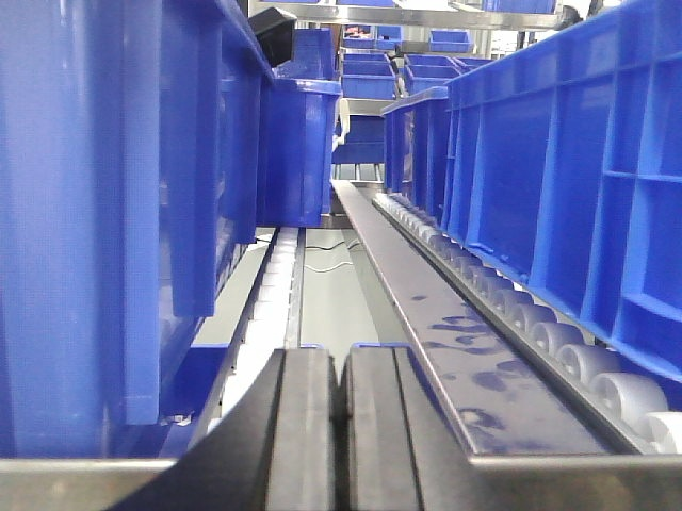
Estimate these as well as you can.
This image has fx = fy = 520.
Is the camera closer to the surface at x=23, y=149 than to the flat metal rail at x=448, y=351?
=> yes
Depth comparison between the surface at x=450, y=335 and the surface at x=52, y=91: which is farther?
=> surface at x=450, y=335
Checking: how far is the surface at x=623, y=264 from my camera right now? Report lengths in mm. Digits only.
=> 242
